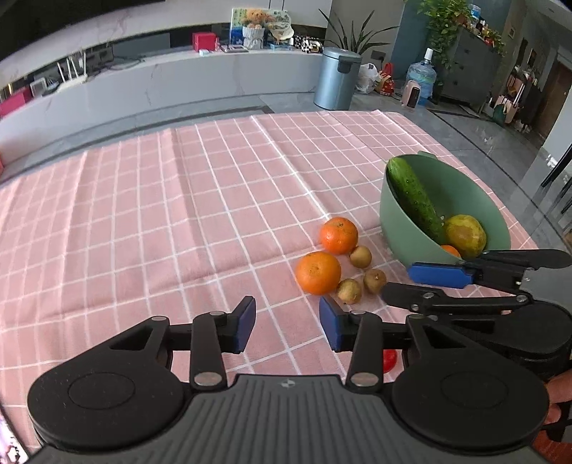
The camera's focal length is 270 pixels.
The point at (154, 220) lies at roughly 30.8 centimetres from the camera.
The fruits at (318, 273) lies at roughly 25.3 centimetres from the camera.
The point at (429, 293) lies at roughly 15.3 centimetres from the camera.
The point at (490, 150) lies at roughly 177.0 centimetres from the camera.
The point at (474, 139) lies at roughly 182.1 centimetres from the camera.
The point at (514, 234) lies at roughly 39.9 centimetres from the camera.
